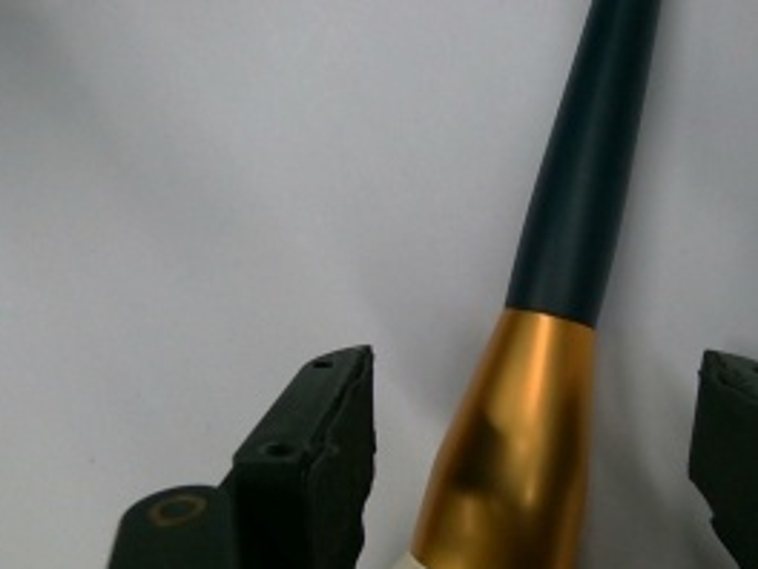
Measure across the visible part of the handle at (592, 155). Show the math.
True span ≈ 1.4 cm
Opposite edges: (550, 146), (628, 164)
Span in pixels = √((628 - 550)² + (164 - 146)²) = 80 px
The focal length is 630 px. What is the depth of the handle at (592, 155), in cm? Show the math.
Depth = focal length · true span / span in pixels = 630 · 1.4 / 80 = 11.0 cm
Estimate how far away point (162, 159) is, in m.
0.142
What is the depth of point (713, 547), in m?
0.114
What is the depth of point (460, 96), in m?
0.128
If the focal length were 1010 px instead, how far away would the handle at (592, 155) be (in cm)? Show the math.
Depth = focal length · true span / span in pixels = 1010 · 1.4 / 80 = 17.7 cm
